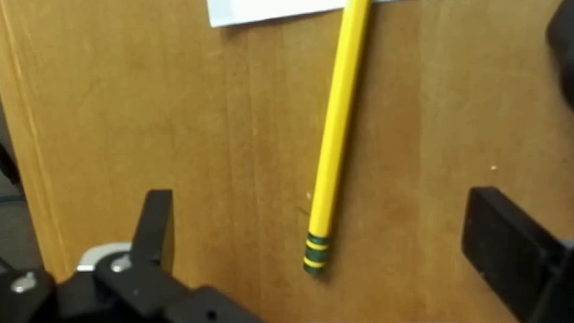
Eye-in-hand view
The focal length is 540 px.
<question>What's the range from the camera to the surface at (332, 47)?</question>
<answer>16.7 centimetres</answer>
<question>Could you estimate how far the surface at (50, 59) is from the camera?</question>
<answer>16.6 centimetres</answer>
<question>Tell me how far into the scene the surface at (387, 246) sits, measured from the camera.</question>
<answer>19.1 centimetres</answer>
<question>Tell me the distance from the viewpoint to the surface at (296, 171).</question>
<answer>18.1 centimetres</answer>
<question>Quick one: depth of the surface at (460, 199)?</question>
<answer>18.6 centimetres</answer>
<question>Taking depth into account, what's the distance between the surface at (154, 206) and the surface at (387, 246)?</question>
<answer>8.7 centimetres</answer>
